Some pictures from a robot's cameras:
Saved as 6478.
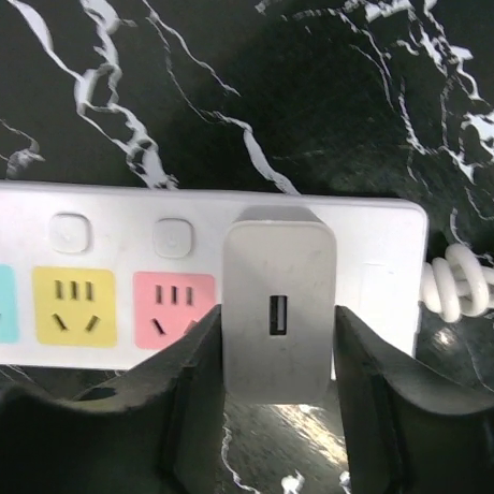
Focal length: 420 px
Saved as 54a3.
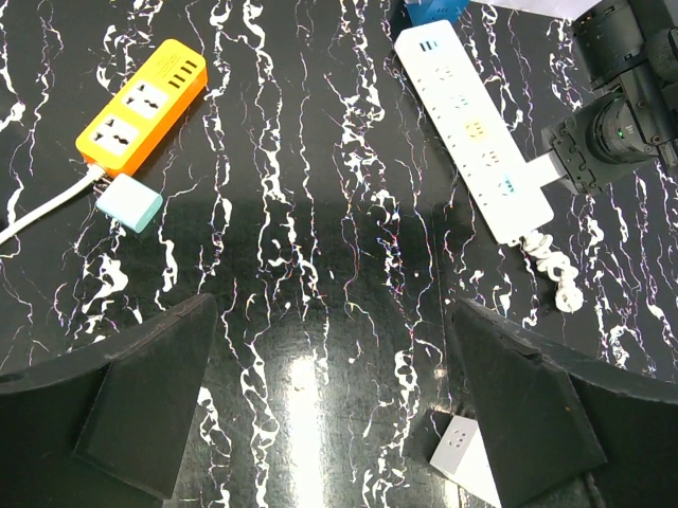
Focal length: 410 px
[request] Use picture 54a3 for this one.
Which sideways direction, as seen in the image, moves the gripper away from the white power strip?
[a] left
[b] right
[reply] a
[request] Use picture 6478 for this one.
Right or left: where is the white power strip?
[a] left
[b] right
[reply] a
